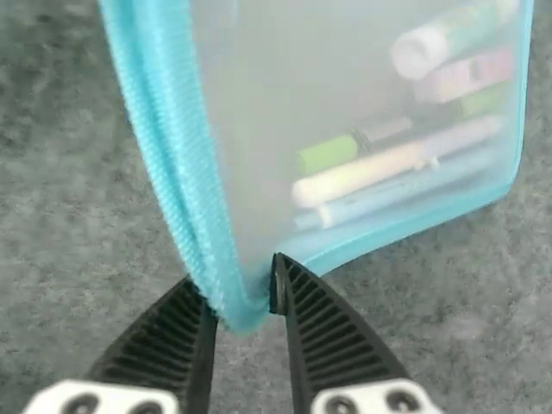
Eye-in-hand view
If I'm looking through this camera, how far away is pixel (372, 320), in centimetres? 21 centimetres
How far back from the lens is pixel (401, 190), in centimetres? 19 centimetres
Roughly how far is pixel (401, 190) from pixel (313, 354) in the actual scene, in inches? 5 inches
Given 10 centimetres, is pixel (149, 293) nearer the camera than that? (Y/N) N
